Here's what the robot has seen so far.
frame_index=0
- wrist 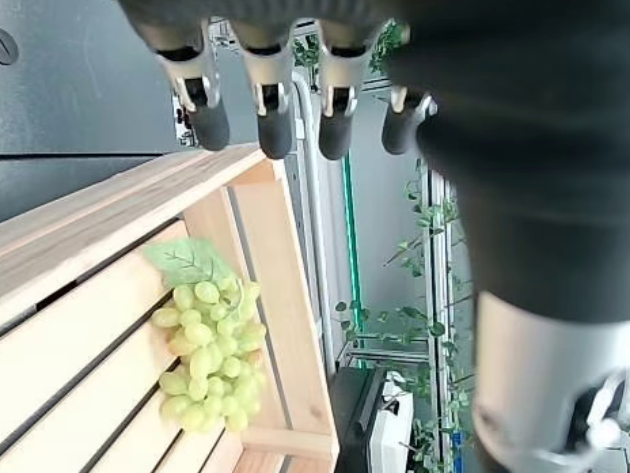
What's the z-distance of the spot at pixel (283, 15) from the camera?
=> The camera is 8.5 cm from the spot at pixel (283, 15).
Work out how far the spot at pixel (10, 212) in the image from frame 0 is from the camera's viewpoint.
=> About 26.9 cm from the camera.
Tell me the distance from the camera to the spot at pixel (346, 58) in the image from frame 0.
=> It's roughly 14.4 cm from the lens.
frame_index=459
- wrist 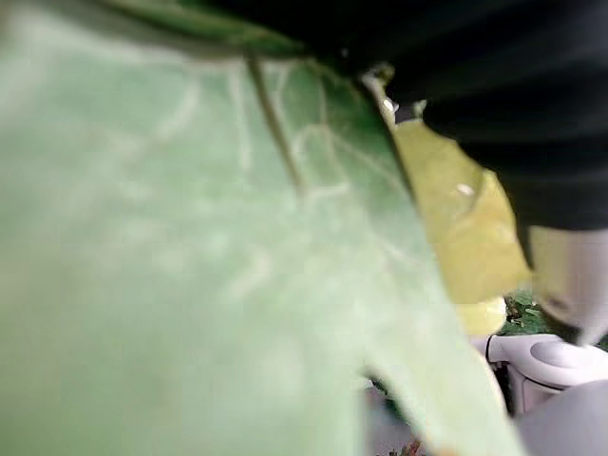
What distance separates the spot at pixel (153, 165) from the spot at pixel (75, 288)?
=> My estimate is 3.1 cm.
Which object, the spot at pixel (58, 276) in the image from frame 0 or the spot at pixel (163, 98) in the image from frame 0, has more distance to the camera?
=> Farther: the spot at pixel (163, 98) in the image from frame 0
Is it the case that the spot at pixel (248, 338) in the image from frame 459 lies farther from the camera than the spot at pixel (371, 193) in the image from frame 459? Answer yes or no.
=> No.
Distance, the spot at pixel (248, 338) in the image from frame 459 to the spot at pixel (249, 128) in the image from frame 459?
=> That's roughly 5.4 cm.
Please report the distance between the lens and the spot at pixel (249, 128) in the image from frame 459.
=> I'd estimate 8.0 cm.
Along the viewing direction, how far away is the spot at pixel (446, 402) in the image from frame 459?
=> 8.9 cm or so.
